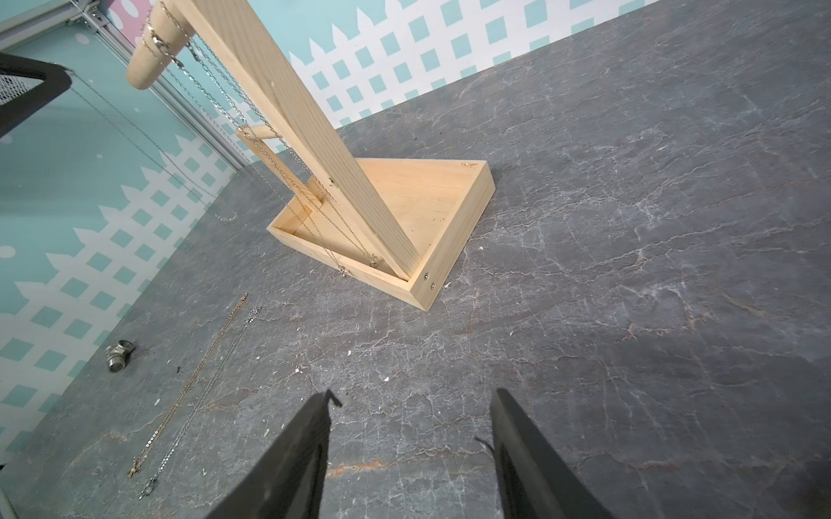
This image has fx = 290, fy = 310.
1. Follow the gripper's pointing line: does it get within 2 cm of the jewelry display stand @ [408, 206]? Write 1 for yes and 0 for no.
0
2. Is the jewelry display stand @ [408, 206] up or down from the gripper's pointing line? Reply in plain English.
You'd move down.
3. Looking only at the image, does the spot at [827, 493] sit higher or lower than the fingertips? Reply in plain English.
In the image, the spot at [827, 493] appears lower than the fingertips.
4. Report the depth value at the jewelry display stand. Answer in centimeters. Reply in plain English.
About 37.5 cm.
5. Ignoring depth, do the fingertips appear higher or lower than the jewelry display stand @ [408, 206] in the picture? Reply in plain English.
In the picture, the fingertips appear lower than the jewelry display stand @ [408, 206].
